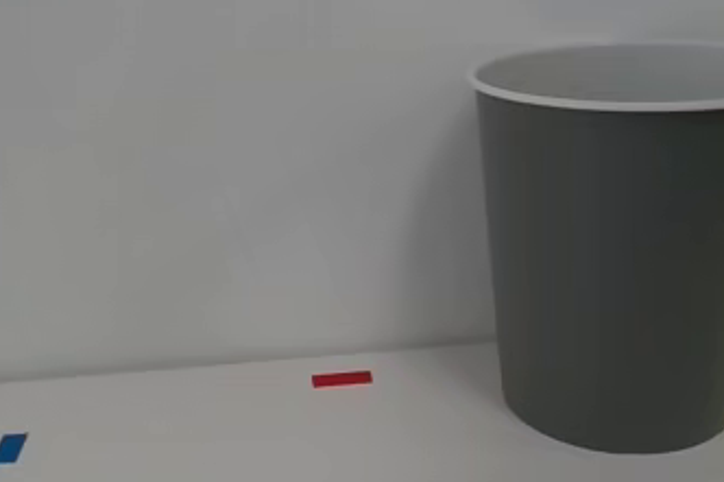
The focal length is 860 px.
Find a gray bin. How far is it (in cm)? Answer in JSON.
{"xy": [635, 245], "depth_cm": 45.9}
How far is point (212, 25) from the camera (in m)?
0.58
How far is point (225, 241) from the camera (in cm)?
64.1
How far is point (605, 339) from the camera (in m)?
0.50
